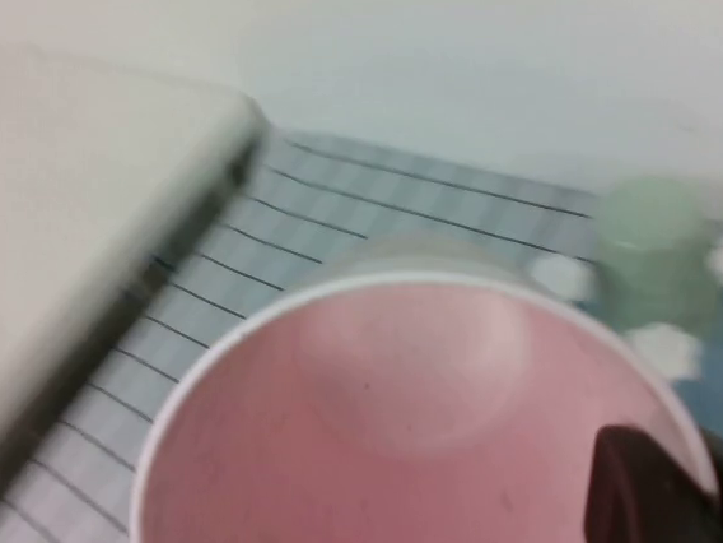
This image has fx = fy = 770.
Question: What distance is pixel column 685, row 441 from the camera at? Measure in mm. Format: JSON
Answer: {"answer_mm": 98}

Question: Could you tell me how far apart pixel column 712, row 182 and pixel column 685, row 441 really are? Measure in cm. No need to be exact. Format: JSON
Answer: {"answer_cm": 52}

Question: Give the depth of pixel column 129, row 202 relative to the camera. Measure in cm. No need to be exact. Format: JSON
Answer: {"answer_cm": 82}

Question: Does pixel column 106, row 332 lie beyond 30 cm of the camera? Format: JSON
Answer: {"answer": true}

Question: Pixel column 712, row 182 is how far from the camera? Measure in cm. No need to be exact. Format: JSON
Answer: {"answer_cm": 57}

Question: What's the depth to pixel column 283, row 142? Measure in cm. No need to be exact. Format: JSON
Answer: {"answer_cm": 82}

